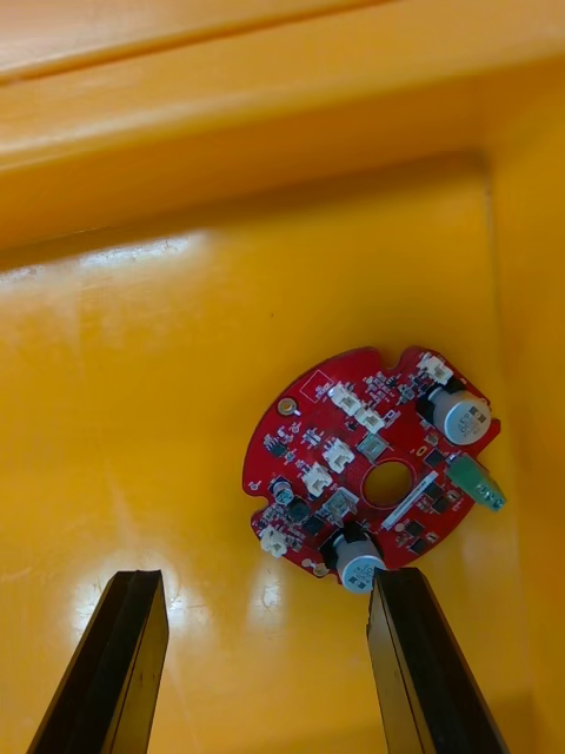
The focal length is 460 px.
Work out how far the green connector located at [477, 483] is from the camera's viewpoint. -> 161 mm
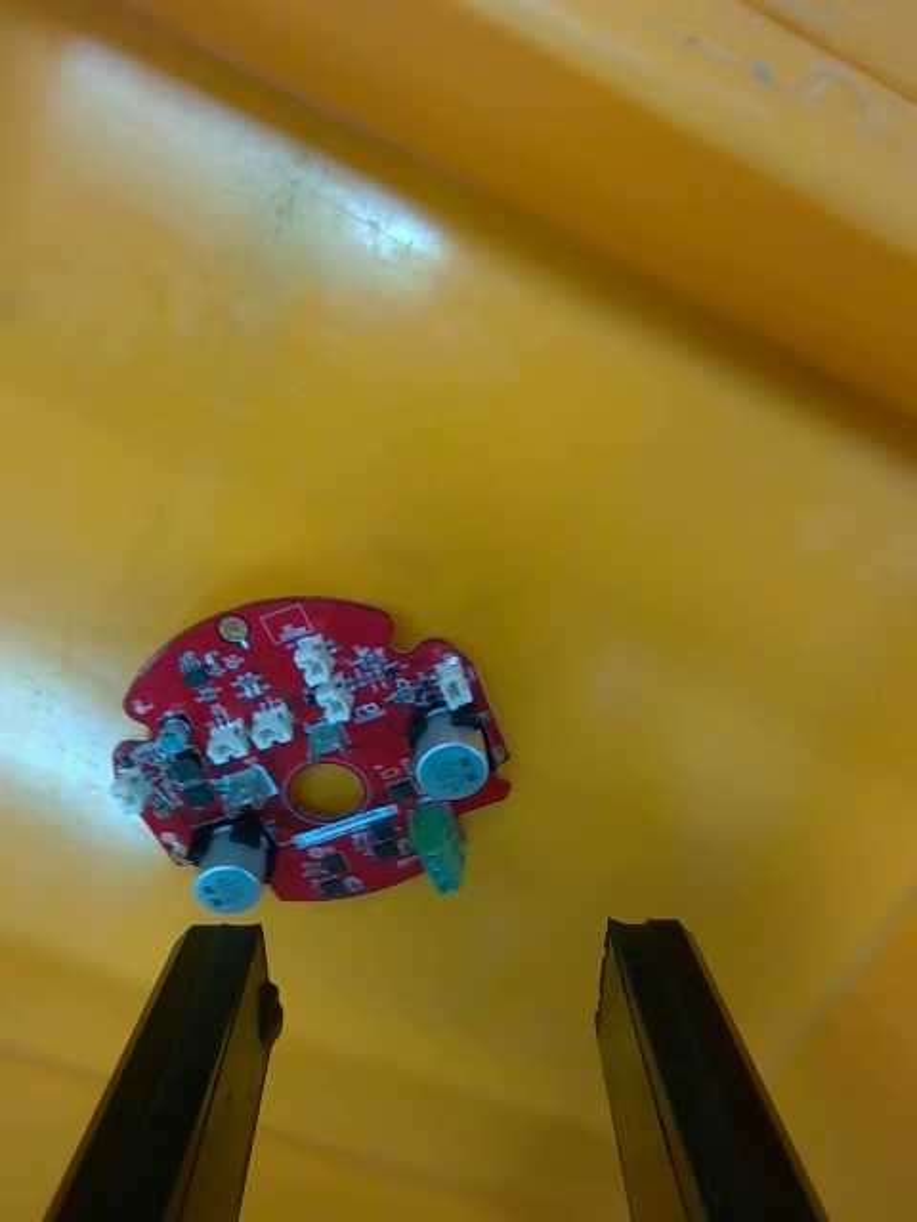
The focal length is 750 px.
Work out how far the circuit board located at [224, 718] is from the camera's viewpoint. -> 176 mm
